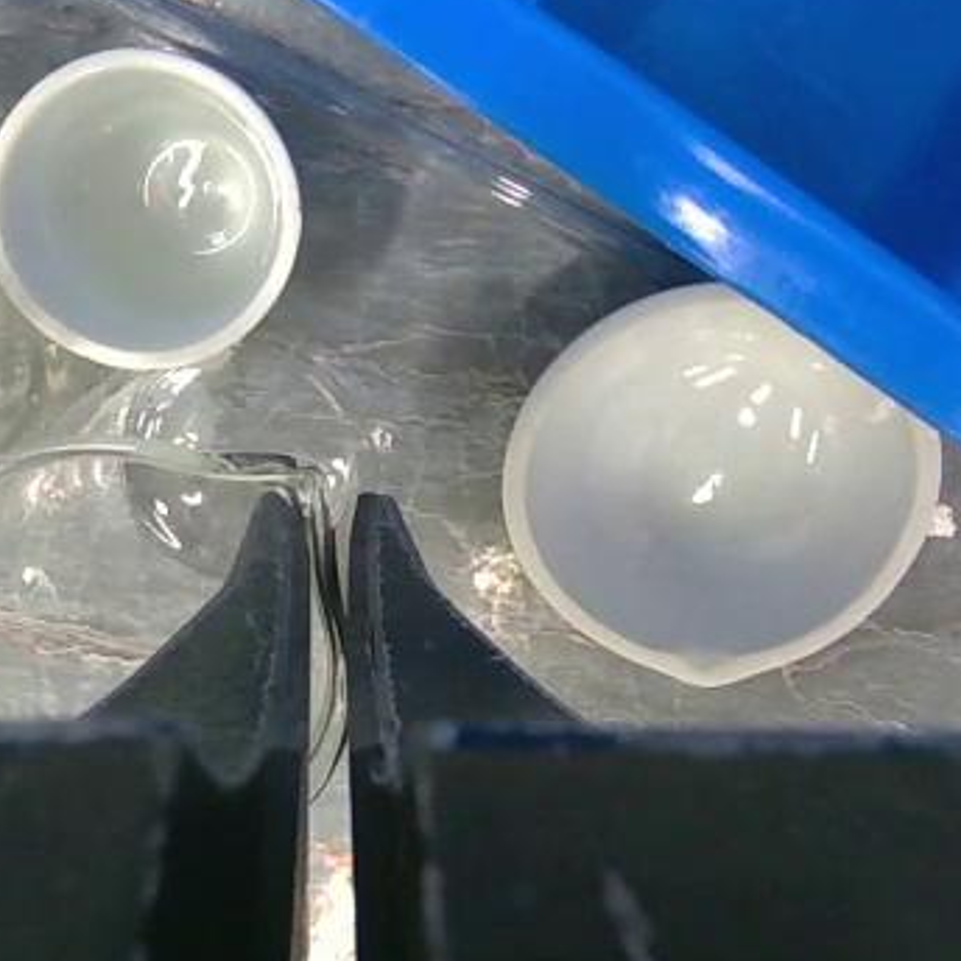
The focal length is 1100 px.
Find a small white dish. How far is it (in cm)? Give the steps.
Pixel: (722, 501)
Edge pixels: (544, 377), (871, 613)
Span in pixels = √((871 - 544)² + (613 - 377)²) = 403 px
Real span ≈ 6.5 cm
Distance = focal length · real span / span in pixels = 1100 · 6.5 / 403 = 17.7 cm
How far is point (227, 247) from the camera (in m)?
0.170
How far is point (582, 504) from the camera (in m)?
0.175
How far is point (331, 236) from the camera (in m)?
0.188
